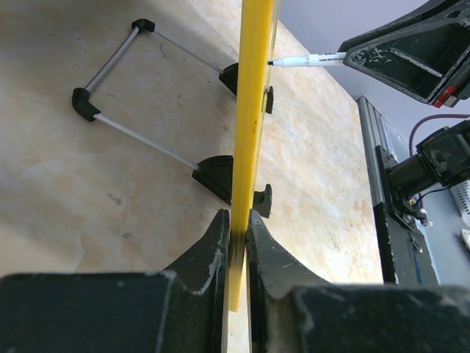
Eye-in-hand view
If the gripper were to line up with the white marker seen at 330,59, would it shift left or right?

right

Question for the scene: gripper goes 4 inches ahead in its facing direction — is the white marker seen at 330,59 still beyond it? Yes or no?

yes

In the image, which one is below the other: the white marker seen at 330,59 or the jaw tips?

the jaw tips

